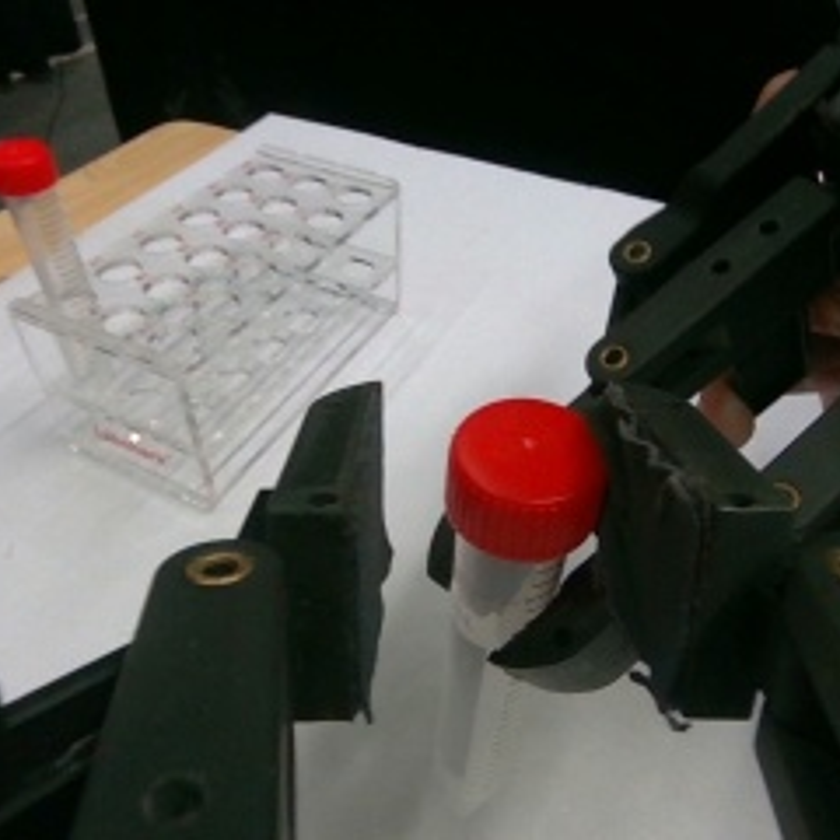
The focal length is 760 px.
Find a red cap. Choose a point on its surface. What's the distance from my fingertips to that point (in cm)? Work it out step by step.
Where the fingertips would meet: at (488, 471), depth ≈ 11.4 cm
Red cap: at (530, 477), depth ≈ 9.7 cm
Forward = object depth − fingertip depth = 9.7 − 11.4 = -1.7 cm
Right of the fingertips ≈ 0.4 cm
Down from the fingertips ≈ 0.0 cm
Straight-line distance = √(forward² + right² + down²) = √((-1.7)² + 0.4² + 0.0²) = 1.7 cm
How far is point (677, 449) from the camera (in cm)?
7.9
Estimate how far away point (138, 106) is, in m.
1.42
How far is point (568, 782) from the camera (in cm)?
22.7
